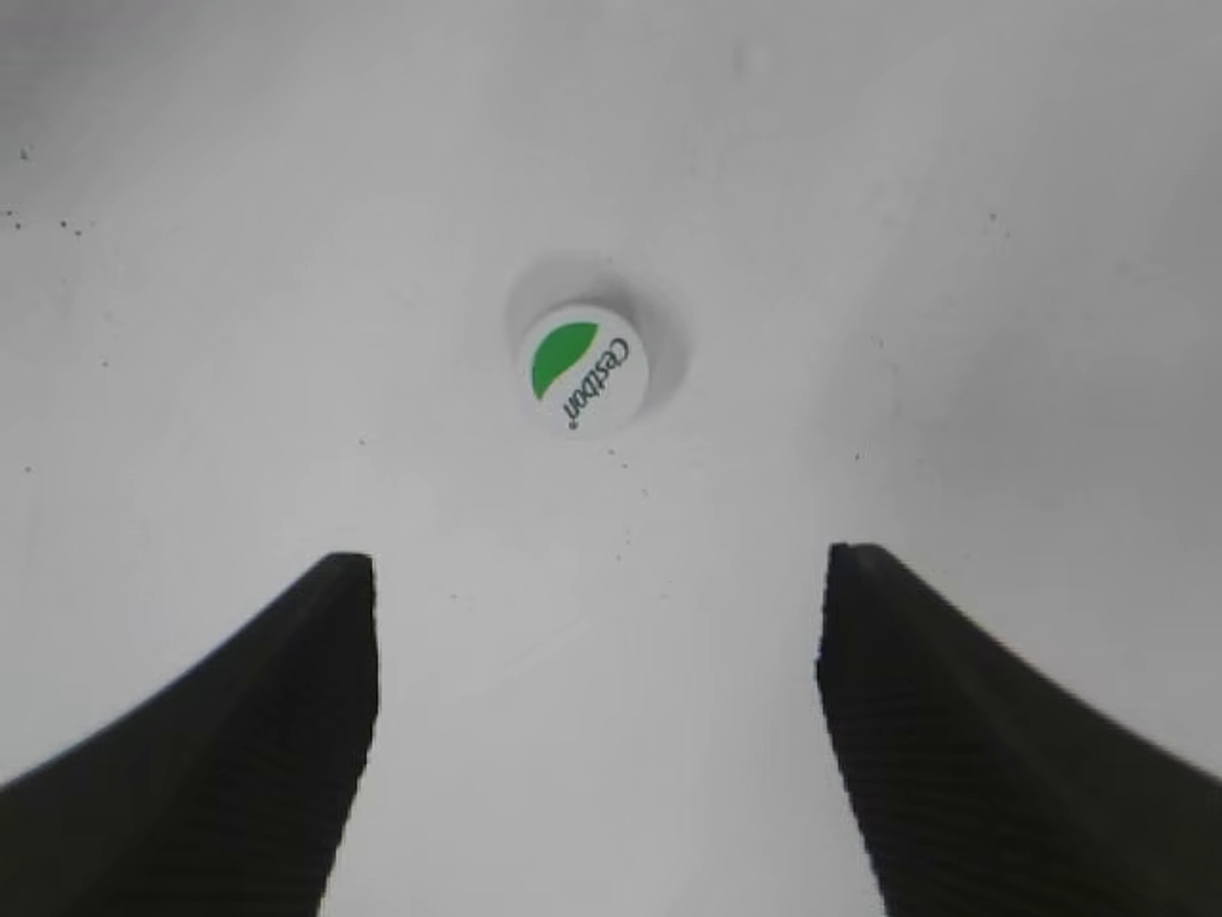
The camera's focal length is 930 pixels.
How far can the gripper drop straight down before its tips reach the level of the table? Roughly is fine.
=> approx. 10 cm
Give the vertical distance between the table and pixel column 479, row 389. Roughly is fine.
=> approx. 0 cm
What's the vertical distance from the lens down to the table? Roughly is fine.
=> approx. 22 cm
